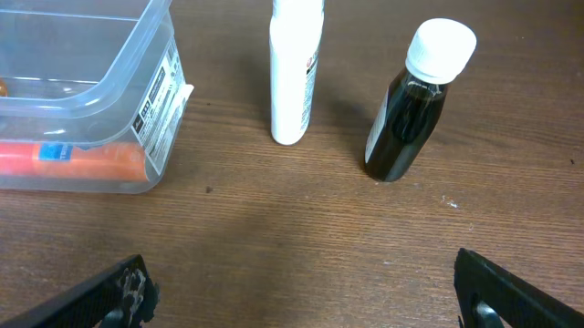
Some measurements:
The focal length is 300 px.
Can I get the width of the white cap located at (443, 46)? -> The width across the white cap located at (443, 46) works out to 3.0 cm.
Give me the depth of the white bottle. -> Measured from the camera, the white bottle is 19.0 cm away.
